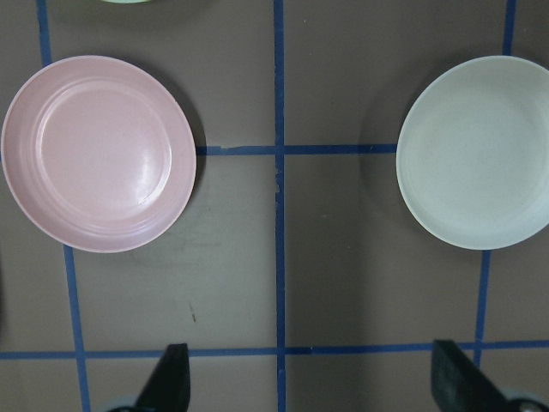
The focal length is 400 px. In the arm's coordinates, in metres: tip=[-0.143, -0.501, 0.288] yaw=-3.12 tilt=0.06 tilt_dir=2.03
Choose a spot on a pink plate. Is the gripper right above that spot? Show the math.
Pink plate: pixel (99, 154)
Where the gripper would land: (283, 215)
Offset right in the image ≈ -0.199 m
Offset up in the image ≈ 0.072 m
Image right, in the arm's axes = (cos(yaw), sin(yaw)) = (cos(-3.12), sin(-3.12)) = (-1.000, -0.022)
Image up, in the arm's axes = (-sin(yaw), cos(yaw)) = (0.022, -1.000)
Move = offset right · image right + offset up · image up = -0.199 · (-1.000, -0.022) + 0.072 · (0.022, -1.000) = (0.201, -0.068) m
Goal = tip + move = (-0.143, -0.501) + (0.201, -0.068) = (0.058, -0.569) m
Distance to move = √(0.201² + (-0.068)²) = 0.212 m
Lined up (within 0.02 m)? 0.212 ≥ 0.02, so no
